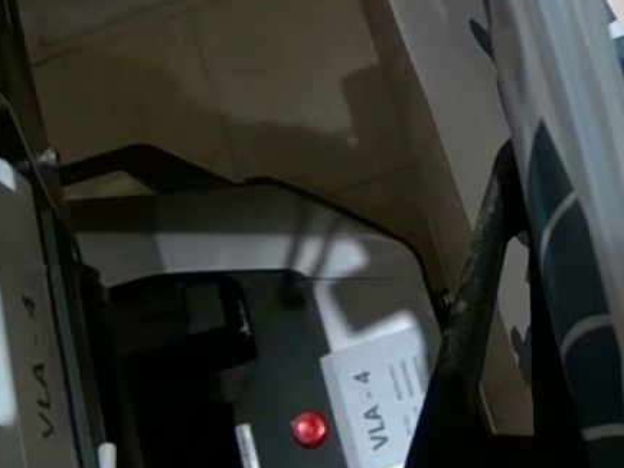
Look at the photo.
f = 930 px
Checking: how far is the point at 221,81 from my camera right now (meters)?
1.172 m
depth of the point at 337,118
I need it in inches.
44.1 in
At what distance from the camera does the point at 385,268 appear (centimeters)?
77.4 cm
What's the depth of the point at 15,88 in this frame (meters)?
0.465 m
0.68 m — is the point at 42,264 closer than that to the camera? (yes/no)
Yes
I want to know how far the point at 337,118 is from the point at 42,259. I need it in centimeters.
71.4 cm
